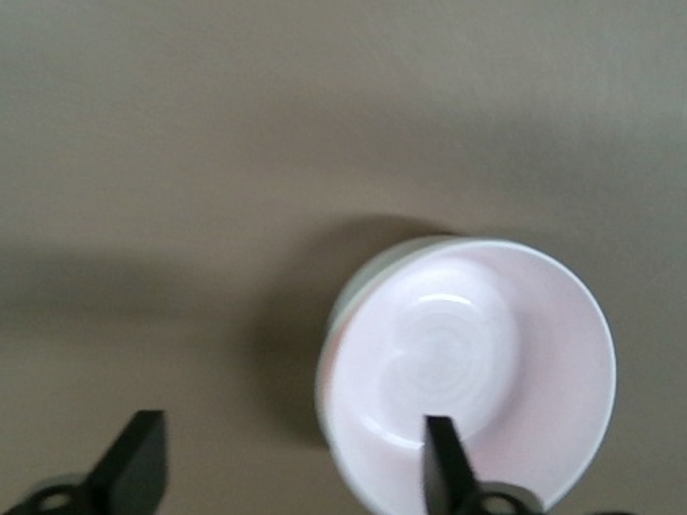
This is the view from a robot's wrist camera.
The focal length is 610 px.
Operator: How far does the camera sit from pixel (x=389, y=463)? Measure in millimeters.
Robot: 266mm
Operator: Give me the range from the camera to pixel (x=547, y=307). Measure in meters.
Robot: 0.257m
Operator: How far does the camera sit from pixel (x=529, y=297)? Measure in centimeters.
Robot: 25.8cm
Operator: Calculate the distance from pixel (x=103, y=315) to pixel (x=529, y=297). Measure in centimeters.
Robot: 18.0cm
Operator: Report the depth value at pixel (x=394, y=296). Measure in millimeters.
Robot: 256mm
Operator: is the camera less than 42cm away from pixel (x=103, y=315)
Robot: Yes
